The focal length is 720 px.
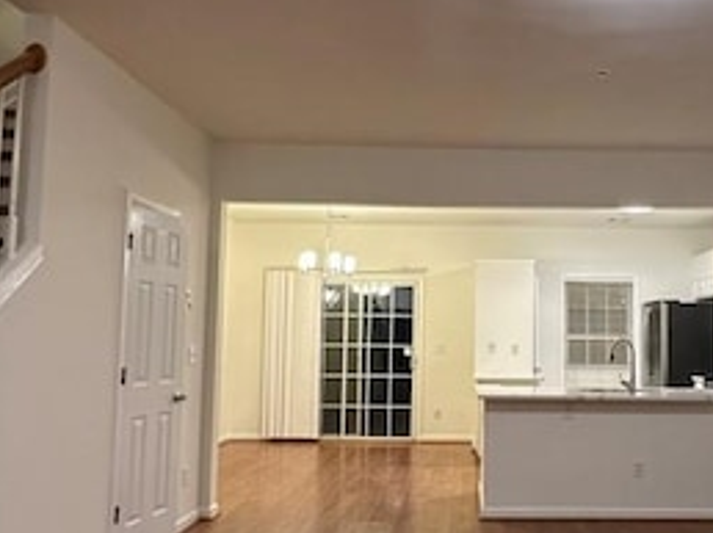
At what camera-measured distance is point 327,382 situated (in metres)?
8.91

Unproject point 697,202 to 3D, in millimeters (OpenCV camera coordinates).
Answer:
(2467, -453, 4830)

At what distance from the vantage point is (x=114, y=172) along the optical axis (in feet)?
13.2

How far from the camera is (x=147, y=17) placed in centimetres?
337

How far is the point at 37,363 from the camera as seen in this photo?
3.30 m

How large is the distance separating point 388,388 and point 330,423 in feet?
2.69

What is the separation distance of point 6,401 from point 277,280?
588 centimetres

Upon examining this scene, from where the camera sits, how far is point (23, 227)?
337cm

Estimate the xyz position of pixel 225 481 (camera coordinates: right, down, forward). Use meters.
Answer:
(-1.05, 1.88, 6.53)

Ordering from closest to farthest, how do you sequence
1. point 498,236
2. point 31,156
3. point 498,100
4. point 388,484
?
point 31,156 → point 498,100 → point 388,484 → point 498,236

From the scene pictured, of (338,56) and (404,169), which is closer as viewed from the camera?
(338,56)

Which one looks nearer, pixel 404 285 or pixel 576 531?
pixel 576 531

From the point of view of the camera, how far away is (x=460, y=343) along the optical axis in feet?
28.0

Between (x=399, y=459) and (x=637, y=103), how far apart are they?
4709mm

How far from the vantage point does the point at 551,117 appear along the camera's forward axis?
4305mm

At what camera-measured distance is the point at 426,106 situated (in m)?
4.23

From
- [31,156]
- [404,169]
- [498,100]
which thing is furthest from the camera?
[404,169]

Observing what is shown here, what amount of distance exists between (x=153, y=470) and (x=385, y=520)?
1608 mm

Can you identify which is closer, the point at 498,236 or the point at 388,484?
the point at 388,484

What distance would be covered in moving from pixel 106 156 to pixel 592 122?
9.10 feet

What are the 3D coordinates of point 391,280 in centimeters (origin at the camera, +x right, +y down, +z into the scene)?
(51, 18, 879)

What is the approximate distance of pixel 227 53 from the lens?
3.68m

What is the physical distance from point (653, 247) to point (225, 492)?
17.0 ft
